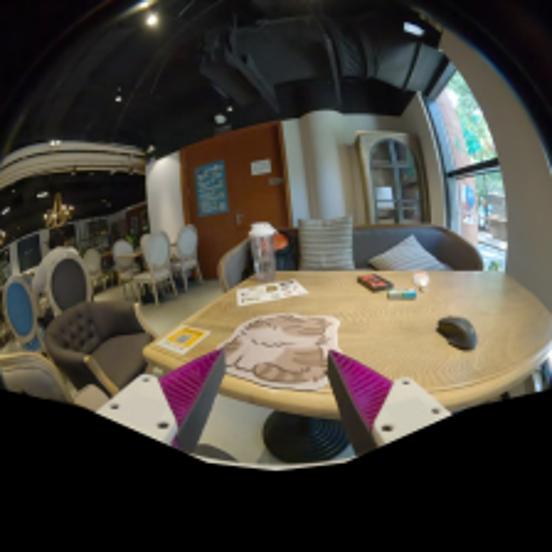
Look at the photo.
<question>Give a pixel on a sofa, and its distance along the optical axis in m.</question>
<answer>(368, 240), 1.56 metres</answer>
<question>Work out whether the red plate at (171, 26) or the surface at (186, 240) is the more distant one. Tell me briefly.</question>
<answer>No red plate in view, so I can't say.</answer>
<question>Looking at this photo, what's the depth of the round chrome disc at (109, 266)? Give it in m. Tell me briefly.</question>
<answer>I'd need a view that shows the round chrome disc, and this one doesn't.</answer>
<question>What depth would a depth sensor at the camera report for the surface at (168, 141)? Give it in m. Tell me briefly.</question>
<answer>The distance from the camera to the surface at (168, 141) is 2.97 metres.</answer>
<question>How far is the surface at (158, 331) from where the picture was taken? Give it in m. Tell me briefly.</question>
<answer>From the viewpoint of this photo, the surface at (158, 331) is 2.06 metres away.</answer>
